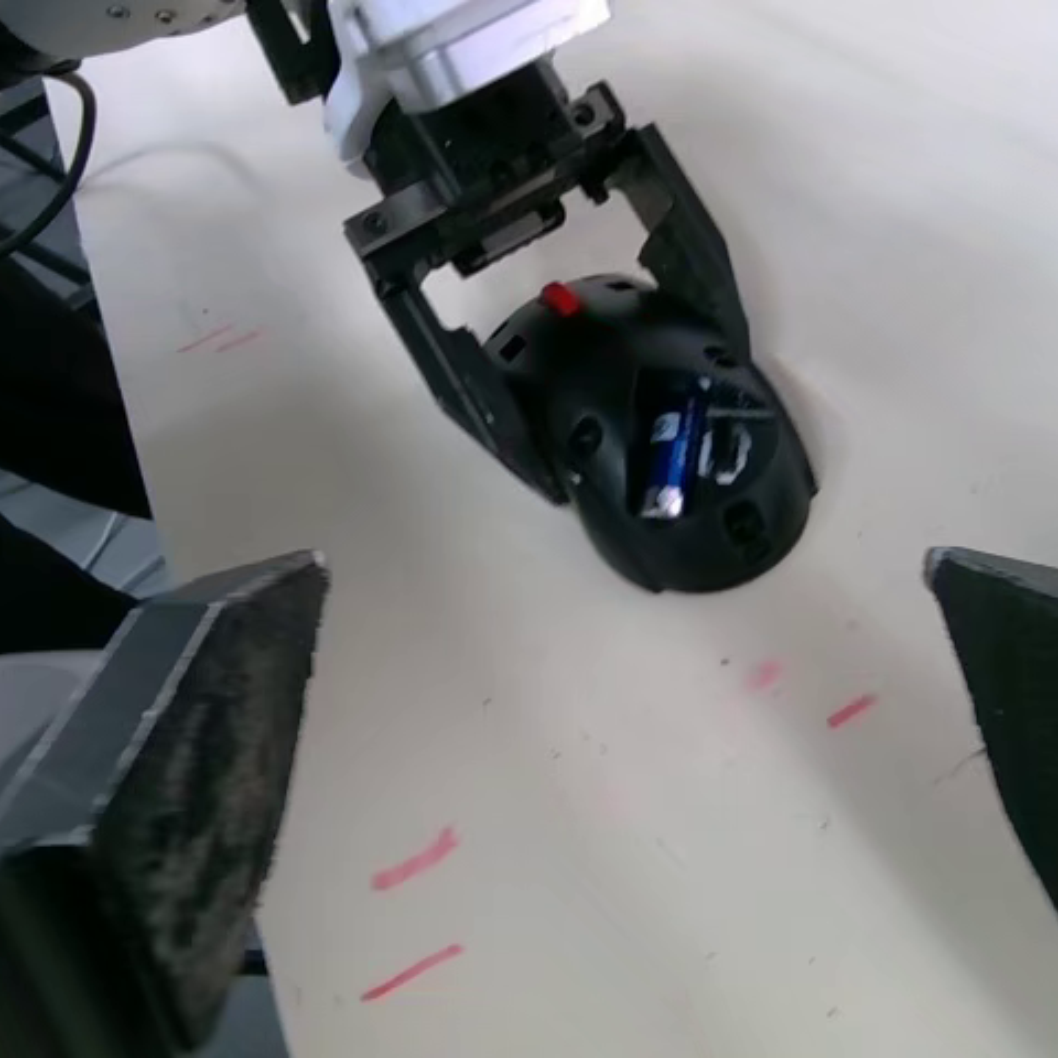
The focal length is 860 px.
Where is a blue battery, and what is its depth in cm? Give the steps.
Position in the image: (679, 424)
Edge pixels: (659, 518), (684, 393)
Size in the image = sqrt((684 - 659)^2 + (518 - 393)^2) = 127 px
True size: about 3.1 cm
Distance from the camera = focal length * true size / size in the image = 860 * 3.1 / 127 = 21.0 cm
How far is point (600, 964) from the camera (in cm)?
16.2
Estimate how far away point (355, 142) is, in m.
0.21
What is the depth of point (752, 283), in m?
0.25
